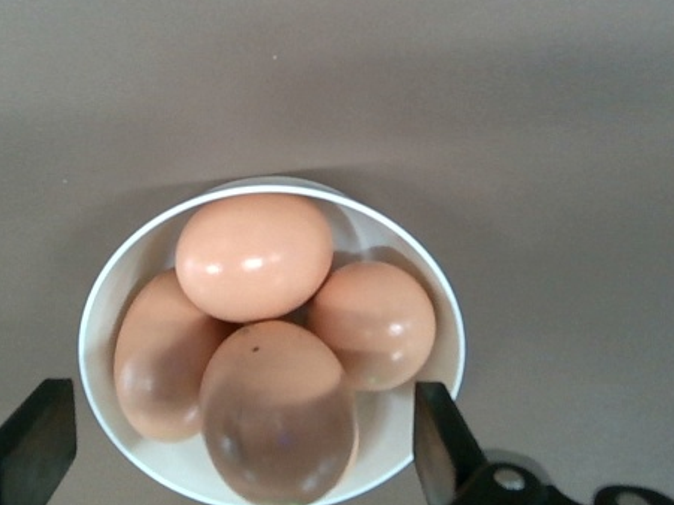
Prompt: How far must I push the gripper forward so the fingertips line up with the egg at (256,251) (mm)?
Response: In the gripper's forward direction, the gap from the tips to the egg at (256,251) measures 13 millimeters.

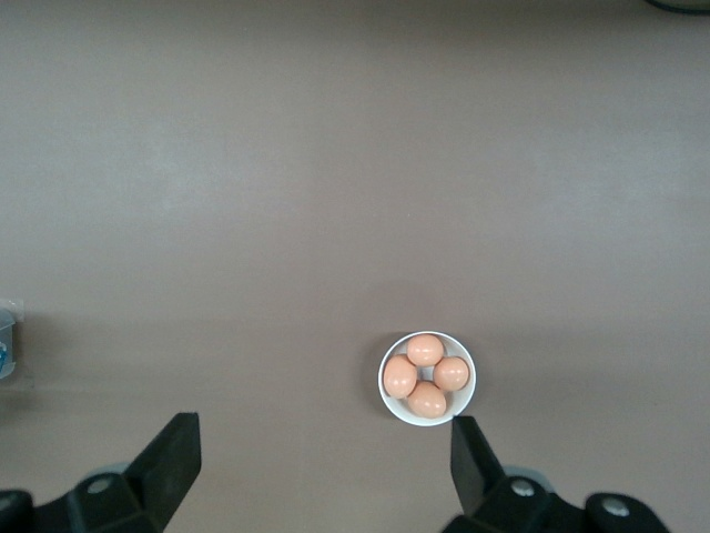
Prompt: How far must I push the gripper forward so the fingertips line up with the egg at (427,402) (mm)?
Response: In the gripper's forward direction, the gap from the tips to the egg at (427,402) measures 342 millimeters.

